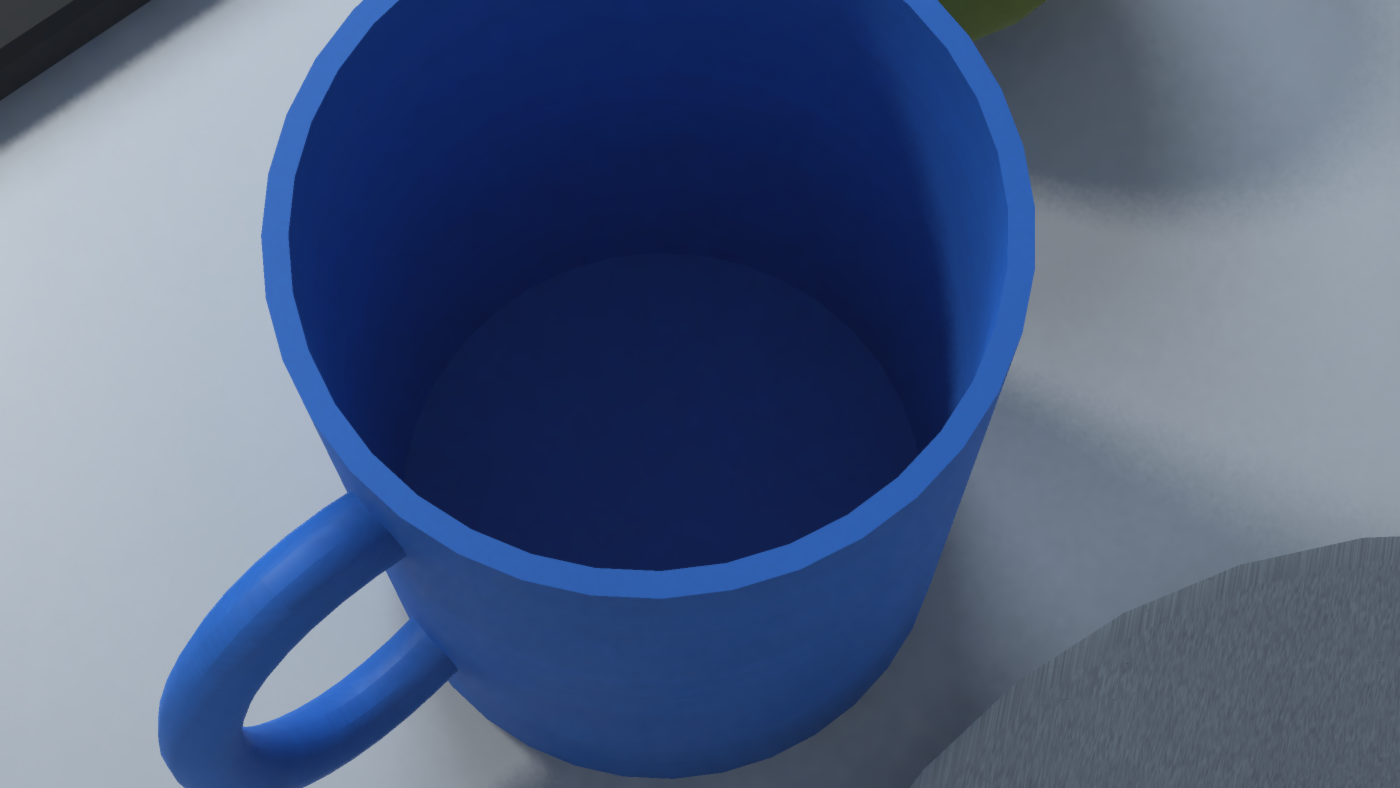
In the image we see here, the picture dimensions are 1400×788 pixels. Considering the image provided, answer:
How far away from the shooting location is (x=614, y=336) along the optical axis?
14.90 inches

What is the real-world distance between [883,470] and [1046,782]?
55 millimetres

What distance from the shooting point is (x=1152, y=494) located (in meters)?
0.375

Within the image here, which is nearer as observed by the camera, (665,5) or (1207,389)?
(665,5)

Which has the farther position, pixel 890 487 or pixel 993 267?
pixel 993 267

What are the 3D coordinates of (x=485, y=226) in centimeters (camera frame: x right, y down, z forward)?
(-3.1, -2.4, 34.9)

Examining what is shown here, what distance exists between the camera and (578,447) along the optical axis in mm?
373

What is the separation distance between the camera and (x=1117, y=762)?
348 millimetres

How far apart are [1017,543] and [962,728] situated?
0.030 meters

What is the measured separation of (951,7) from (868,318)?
0.048 meters

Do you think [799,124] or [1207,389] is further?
[1207,389]

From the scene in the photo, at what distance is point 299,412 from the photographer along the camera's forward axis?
37.9cm

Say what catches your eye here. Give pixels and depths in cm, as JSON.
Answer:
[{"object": "mug", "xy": [622, 371], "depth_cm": 37.7}]

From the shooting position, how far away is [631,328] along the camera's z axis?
0.379 m

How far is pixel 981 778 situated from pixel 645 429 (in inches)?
2.95

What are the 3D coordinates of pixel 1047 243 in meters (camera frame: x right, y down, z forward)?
(0.056, -0.024, 0.388)

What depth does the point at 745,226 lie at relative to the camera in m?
0.367

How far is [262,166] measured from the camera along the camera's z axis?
39.2 centimetres
